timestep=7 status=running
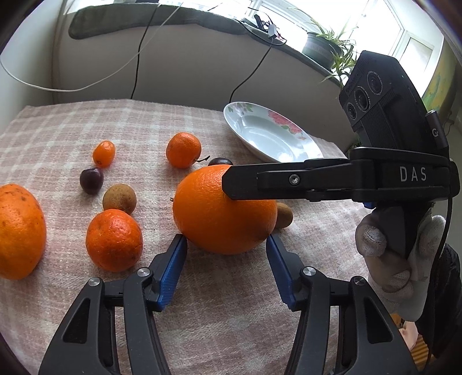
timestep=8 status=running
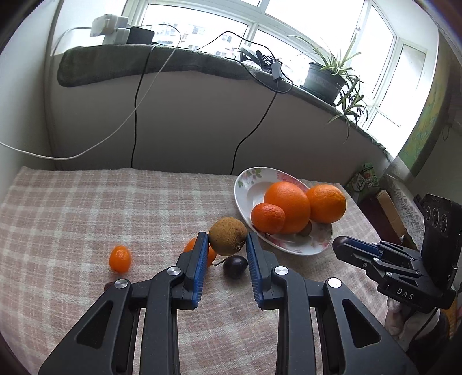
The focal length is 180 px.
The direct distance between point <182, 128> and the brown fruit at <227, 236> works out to 31.4 cm.
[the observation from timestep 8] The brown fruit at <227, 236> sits 11.5 cm from the camera.
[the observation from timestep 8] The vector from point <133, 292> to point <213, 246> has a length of 6.5 cm.
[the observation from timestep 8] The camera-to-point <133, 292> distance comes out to 6.5 cm.
